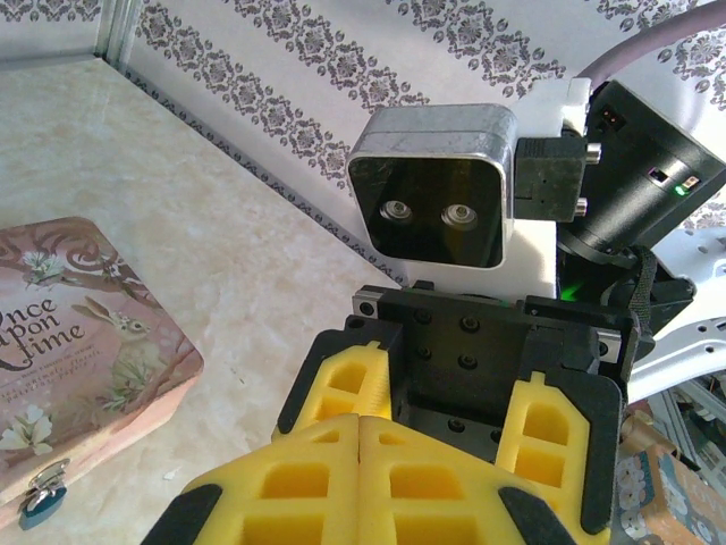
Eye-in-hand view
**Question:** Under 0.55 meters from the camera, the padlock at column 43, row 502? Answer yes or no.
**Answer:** Yes.

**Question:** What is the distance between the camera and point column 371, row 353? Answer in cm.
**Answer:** About 14.2 centimeters.

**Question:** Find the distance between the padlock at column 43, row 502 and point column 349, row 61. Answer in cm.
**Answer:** About 61.9 centimeters.

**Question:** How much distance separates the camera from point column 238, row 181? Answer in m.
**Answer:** About 0.683 meters.

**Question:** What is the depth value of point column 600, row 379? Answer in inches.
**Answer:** About 4.7 inches.

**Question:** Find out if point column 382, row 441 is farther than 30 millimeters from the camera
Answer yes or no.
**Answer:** Yes.

